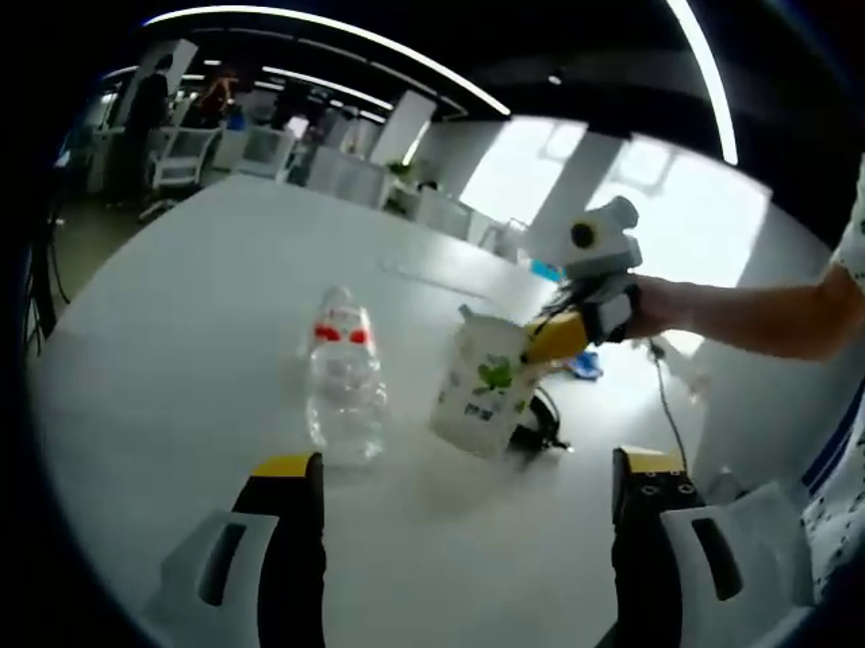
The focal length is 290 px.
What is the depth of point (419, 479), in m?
0.187
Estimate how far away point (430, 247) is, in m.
0.813
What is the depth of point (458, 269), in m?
0.754
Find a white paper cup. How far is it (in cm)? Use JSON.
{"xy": [488, 385], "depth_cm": 18.4}
